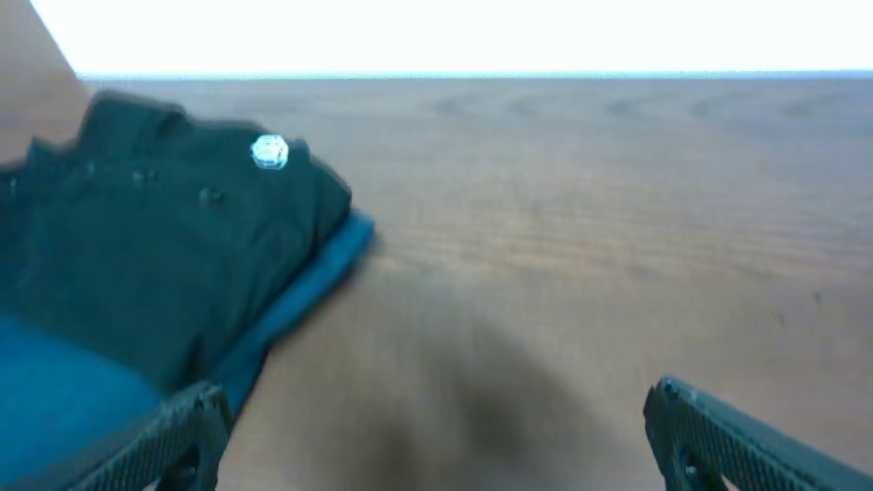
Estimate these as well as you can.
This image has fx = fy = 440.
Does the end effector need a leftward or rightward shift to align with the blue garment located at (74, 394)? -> Hmm, left.
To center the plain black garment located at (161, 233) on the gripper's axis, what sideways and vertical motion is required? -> To center the plain black garment located at (161, 233) on the tool axis, the gripper moves 14.4 centimetres left and 2.3 centimetres down.
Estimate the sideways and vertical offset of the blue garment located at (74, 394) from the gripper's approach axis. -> To line the gripper up with the blue garment located at (74, 394) in its own frame, it should move 16.5 centimetres left and 7.6 centimetres down.
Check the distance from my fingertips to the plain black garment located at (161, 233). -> The plain black garment located at (161, 233) is 20.1 centimetres away.
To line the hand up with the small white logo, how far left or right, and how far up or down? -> Correction is 10.7 centimetres left and 0.6 centimetres up.
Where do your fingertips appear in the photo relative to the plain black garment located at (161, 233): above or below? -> In the photo, the fingertips are below the plain black garment located at (161, 233).
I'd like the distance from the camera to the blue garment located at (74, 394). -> It's 19.8 centimetres away.
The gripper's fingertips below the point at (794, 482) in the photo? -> No.
